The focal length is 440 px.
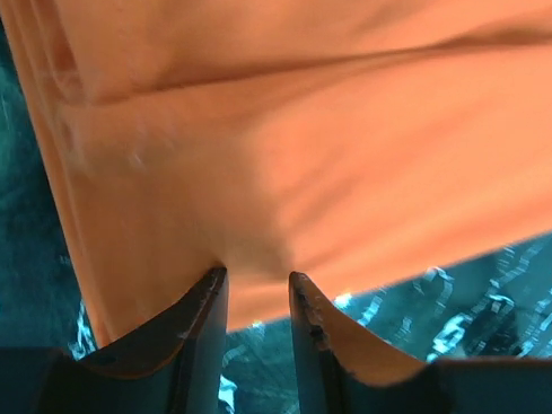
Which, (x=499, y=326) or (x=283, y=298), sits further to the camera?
(x=499, y=326)

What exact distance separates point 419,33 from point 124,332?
126 mm

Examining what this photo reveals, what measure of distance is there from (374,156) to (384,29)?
39 mm

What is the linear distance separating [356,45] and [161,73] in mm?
51

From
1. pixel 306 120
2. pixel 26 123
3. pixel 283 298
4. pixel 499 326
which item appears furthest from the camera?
pixel 499 326

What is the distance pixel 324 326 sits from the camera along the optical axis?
9.3 cm

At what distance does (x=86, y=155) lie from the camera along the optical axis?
0.103 metres

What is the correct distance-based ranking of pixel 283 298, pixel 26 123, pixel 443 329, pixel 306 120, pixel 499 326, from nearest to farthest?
1. pixel 26 123
2. pixel 306 120
3. pixel 283 298
4. pixel 443 329
5. pixel 499 326

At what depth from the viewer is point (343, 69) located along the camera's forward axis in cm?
12.0

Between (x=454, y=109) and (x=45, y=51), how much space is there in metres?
0.120

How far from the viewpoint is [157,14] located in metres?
0.094

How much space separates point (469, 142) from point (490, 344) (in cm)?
24.0

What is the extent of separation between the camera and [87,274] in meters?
0.124

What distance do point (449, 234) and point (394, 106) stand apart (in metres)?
0.072

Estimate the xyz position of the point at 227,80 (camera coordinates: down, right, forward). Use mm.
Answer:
(-31, -12, 110)

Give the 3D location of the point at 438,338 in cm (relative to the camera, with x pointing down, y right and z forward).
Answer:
(8.5, 10.5, 28.3)

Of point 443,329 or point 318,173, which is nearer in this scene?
point 318,173

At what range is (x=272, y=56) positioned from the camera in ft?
0.362

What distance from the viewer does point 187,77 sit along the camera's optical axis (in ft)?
0.347

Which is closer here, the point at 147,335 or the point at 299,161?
the point at 147,335

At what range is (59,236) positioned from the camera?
11.7 centimetres

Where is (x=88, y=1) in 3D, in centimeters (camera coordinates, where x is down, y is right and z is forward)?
(-4.1, -3.7, 8.7)

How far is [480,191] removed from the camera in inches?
6.80
